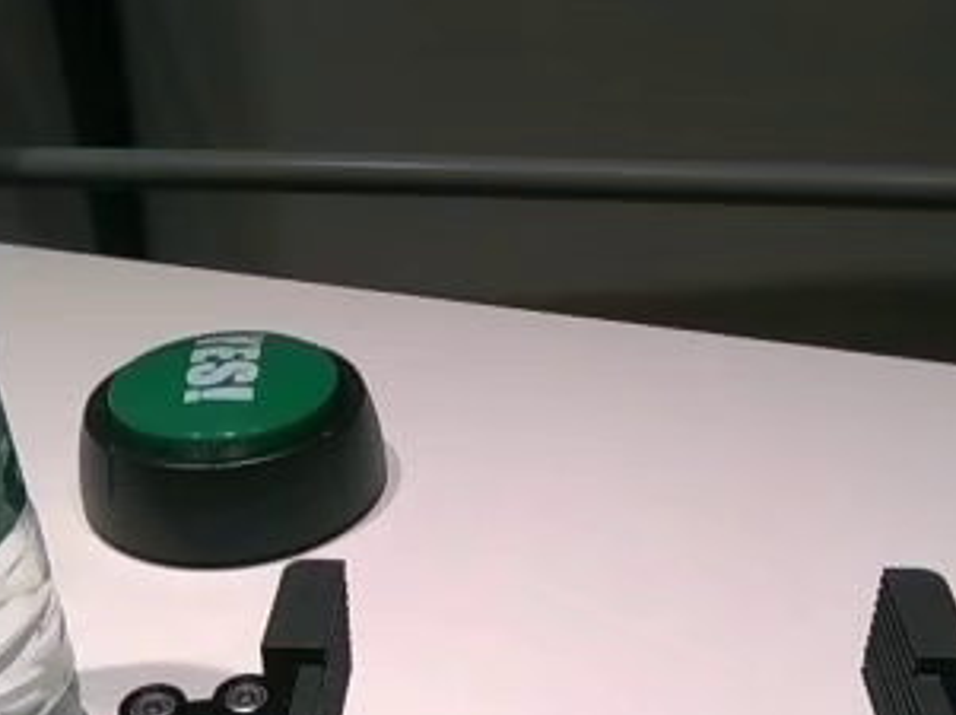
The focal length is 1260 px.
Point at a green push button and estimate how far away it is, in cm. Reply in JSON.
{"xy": [233, 430], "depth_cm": 32.7}
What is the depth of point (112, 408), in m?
0.339
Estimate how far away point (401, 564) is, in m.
0.345
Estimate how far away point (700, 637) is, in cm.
31.9
